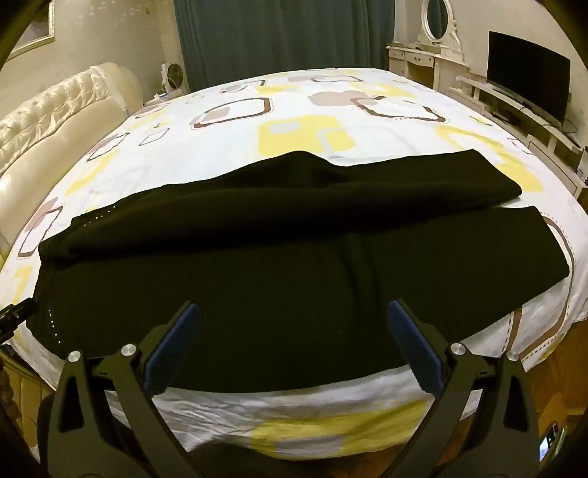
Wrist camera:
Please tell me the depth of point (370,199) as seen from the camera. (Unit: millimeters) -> Roughly 218 mm from the viewpoint.
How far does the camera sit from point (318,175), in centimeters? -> Approximately 25.9 cm.
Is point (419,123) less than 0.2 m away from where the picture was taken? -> no
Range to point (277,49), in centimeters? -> Roughly 203.2 cm from the viewpoint.
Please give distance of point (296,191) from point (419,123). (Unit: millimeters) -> That's roughly 415 mm.
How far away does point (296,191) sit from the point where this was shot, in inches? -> 8.8 in.
